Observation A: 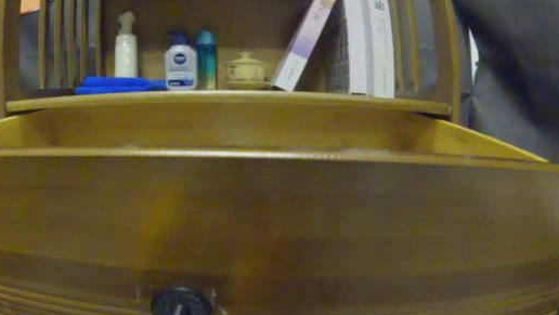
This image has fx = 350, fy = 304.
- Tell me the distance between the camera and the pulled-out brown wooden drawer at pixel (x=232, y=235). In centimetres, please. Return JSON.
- {"estimate_cm": 13.5}
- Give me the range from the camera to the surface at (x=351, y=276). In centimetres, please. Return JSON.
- {"estimate_cm": 14.7}
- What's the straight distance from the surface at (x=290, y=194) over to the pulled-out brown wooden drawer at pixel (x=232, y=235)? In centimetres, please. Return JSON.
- {"estimate_cm": 3.0}
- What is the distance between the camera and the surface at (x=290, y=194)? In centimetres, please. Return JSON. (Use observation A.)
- {"estimate_cm": 13.2}
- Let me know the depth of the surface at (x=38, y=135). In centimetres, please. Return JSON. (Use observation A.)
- {"estimate_cm": 34.1}
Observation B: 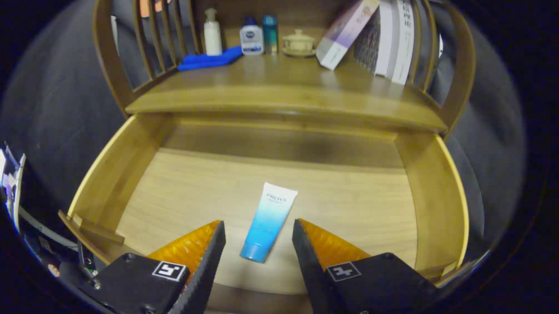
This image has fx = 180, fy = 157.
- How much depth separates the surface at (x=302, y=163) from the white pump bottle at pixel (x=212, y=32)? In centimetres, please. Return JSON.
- {"estimate_cm": 6.5}
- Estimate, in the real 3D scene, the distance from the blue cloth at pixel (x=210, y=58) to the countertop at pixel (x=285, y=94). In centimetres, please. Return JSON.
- {"estimate_cm": 26.1}
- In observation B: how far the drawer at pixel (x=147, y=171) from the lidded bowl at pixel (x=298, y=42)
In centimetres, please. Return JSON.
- {"estimate_cm": 45.0}
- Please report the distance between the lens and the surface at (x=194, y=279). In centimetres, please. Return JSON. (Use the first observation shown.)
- {"estimate_cm": 14.0}
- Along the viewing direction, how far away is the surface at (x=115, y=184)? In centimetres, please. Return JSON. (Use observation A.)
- {"estimate_cm": 12.4}
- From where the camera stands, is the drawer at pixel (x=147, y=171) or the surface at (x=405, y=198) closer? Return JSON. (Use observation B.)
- {"estimate": "surface at (x=405, y=198)"}
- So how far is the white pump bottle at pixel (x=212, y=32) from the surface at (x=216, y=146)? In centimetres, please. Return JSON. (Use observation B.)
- {"estimate_cm": 36.7}
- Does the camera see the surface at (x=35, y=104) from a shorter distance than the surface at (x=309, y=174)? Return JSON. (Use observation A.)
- {"estimate": false}
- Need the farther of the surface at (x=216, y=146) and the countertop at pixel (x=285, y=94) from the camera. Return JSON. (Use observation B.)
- {"estimate": "surface at (x=216, y=146)"}
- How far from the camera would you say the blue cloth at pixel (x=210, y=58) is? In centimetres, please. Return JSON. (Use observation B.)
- {"estimate_cm": 32.9}
